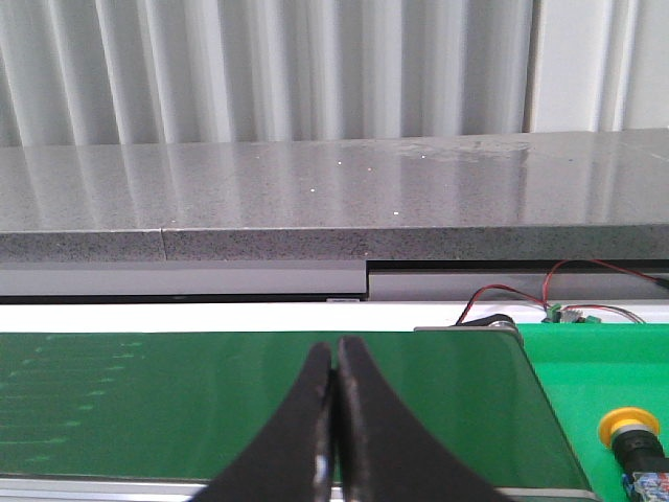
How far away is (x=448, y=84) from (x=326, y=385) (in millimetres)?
922

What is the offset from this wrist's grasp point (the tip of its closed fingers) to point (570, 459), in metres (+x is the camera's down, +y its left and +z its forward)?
(0.078, -0.115, 0.141)

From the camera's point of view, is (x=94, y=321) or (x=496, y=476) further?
(x=94, y=321)

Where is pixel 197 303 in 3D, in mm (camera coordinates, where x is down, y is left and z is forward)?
(75, 166, 603)

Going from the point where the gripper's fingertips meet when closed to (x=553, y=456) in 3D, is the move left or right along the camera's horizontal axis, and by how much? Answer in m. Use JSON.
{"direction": "right", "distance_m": 0.108}

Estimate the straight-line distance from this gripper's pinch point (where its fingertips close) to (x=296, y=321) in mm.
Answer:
431

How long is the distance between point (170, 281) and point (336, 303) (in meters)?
0.200

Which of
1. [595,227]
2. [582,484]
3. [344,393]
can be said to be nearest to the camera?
[344,393]

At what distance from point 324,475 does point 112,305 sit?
0.602m

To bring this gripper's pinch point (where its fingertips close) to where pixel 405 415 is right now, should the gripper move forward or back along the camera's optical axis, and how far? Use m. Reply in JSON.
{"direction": "back", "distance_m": 0.036}

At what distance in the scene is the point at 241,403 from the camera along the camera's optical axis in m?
0.319

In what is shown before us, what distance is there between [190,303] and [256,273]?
0.296ft

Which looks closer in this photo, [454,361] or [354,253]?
[454,361]

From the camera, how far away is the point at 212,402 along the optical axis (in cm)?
32.2

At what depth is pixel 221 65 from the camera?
94.8 centimetres

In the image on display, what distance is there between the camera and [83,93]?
38.50 inches

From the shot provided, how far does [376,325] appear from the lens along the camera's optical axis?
52.5 centimetres

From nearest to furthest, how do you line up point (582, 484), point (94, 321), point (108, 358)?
point (582, 484) < point (108, 358) < point (94, 321)

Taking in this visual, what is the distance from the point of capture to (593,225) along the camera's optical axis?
0.505 m

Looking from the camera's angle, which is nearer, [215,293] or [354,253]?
[354,253]

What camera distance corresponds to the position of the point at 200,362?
363 mm

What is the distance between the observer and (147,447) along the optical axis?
29.0cm

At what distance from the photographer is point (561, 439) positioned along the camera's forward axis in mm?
271

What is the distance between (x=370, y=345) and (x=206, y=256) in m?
0.262

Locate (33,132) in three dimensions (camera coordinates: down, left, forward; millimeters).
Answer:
(-207, 585, 992)

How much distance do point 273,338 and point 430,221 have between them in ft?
0.750

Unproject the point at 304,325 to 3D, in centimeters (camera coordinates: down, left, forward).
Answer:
(8.9, 3.5, 53.3)
